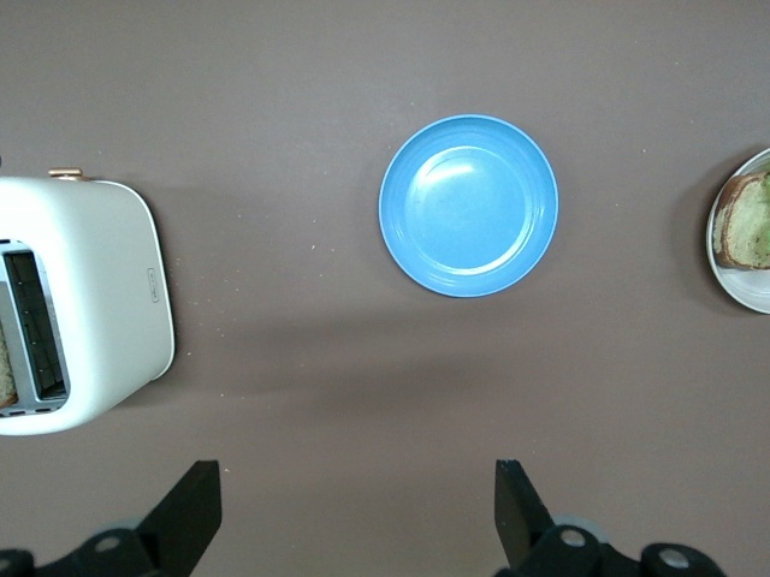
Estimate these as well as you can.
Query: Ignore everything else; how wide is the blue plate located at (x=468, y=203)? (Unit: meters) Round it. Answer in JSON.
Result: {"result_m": 0.20}
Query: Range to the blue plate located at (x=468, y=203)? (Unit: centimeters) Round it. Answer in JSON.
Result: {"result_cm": 53}
